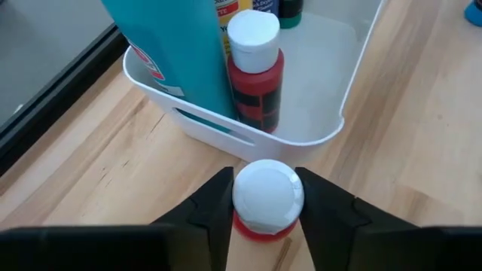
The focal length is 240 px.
If someone behind the camera can't find the small red paint bottle located at (257, 59), should I say check to the right or left of the teal bottle located at (169, 27)?
right
If an outpainting tool extended the scene outward past the small red paint bottle located at (257, 59), away from the teal bottle located at (169, 27), which border would grow, left or right?
right
